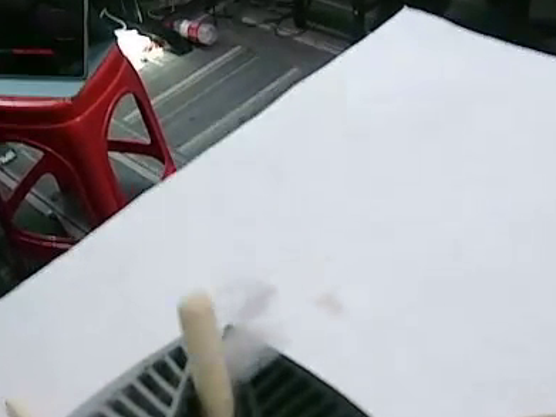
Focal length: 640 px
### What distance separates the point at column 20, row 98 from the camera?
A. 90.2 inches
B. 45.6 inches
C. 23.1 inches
B

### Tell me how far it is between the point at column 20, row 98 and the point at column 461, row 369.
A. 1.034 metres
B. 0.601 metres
A

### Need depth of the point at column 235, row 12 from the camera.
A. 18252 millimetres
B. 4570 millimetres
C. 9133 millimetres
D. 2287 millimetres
D

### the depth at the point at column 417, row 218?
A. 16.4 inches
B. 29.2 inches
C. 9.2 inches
A

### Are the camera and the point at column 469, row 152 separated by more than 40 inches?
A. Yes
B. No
B

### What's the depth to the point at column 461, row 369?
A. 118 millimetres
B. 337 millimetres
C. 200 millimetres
B

